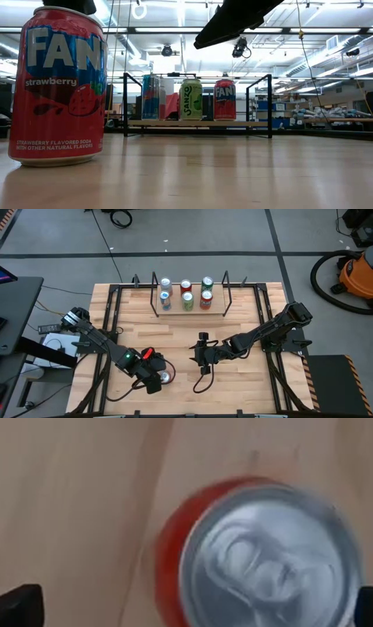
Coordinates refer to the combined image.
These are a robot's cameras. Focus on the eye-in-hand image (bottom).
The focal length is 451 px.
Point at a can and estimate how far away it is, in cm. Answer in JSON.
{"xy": [261, 584], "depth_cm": 12.7}
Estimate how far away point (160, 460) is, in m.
0.25
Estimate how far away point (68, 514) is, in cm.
24.6
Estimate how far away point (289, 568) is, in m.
0.13
